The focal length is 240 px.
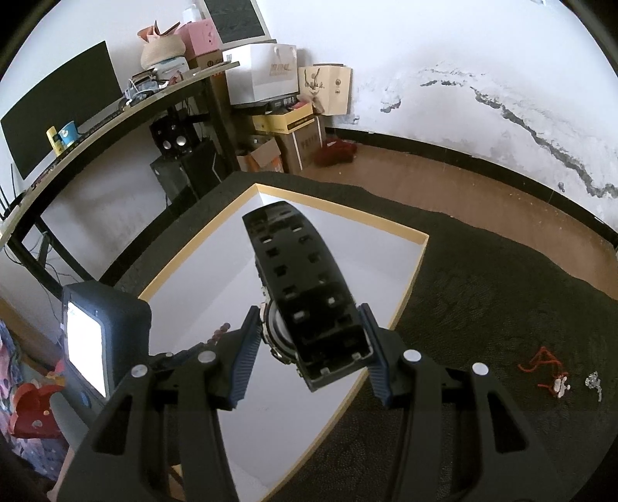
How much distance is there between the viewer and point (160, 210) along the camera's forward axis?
3.970ft

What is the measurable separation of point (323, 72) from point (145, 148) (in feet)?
3.651

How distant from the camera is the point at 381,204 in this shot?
42.0cm

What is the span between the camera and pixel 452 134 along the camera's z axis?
1109 mm

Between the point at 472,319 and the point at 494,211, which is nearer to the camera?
the point at 472,319

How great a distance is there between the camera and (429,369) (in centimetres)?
6.5

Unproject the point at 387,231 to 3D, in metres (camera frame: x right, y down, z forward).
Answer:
(0.082, -0.023, 0.240)

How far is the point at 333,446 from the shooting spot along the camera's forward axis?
188mm

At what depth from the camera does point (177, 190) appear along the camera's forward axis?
41.93 inches

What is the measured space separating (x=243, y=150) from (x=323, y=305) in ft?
4.503

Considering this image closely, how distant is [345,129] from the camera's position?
1.519 m

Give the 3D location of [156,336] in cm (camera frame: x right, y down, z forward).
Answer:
(-20.9, 11.3, 25.7)

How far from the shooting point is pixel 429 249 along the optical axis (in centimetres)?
33.5

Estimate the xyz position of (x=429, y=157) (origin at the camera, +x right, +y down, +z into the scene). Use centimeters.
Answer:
(77.5, -62.0, 131.1)

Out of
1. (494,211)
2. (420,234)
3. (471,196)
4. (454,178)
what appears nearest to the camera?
(420,234)

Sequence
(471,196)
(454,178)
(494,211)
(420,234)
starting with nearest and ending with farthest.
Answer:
(420,234)
(494,211)
(471,196)
(454,178)

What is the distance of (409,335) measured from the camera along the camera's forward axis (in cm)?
25.8

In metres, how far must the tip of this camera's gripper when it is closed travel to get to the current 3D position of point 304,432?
0.176

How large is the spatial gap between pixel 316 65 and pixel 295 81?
0.595 ft

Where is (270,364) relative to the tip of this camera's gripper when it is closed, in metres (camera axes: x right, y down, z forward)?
(-0.050, 0.099, 0.133)

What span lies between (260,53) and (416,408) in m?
1.377

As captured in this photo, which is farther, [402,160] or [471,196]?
[402,160]

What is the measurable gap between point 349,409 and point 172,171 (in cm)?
115.7

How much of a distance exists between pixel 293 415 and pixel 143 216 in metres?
1.376

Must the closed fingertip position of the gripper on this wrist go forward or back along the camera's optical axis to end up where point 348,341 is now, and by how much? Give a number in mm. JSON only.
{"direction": "back", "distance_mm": 57}

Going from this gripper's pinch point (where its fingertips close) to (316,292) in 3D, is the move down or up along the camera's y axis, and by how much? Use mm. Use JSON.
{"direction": "up", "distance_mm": 24}

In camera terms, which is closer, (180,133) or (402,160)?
(180,133)
